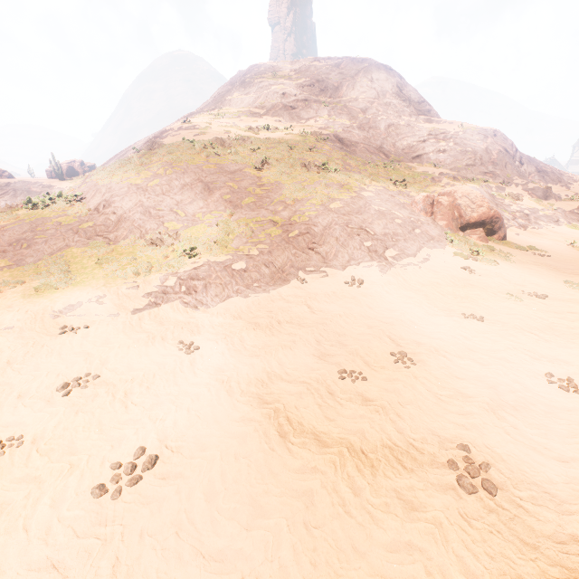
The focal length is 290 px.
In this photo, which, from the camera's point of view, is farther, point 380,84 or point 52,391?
point 380,84

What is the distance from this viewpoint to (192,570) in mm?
3141

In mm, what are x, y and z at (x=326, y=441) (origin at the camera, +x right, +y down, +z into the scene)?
(598, 2472, 4723)

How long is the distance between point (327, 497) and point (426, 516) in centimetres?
125

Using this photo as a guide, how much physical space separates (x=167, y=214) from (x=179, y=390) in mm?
9062

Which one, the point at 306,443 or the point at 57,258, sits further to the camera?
the point at 57,258

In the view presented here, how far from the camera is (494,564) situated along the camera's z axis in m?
3.18

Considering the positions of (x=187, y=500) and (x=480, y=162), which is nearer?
(x=187, y=500)

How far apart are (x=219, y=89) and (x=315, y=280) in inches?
2585

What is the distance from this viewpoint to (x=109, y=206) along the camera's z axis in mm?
12430

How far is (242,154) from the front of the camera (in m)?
17.9

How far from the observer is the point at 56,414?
17.0ft

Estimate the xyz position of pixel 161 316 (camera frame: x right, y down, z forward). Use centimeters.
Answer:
(-380, 79, 859)

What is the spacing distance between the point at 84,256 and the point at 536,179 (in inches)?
1950

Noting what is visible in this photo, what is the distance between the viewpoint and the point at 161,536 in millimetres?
3441

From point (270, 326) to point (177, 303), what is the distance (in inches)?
124

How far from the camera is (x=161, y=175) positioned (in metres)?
13.9

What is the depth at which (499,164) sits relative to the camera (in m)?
31.0

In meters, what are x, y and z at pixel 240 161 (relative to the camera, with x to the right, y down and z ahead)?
(-2.80, -7.28, 16.47)

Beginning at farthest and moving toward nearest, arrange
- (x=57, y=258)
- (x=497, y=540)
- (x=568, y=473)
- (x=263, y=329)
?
(x=57, y=258)
(x=263, y=329)
(x=568, y=473)
(x=497, y=540)

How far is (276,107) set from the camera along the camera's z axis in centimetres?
3541

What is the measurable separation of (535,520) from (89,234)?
47.8ft

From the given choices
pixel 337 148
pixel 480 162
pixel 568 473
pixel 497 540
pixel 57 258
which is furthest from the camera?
pixel 480 162
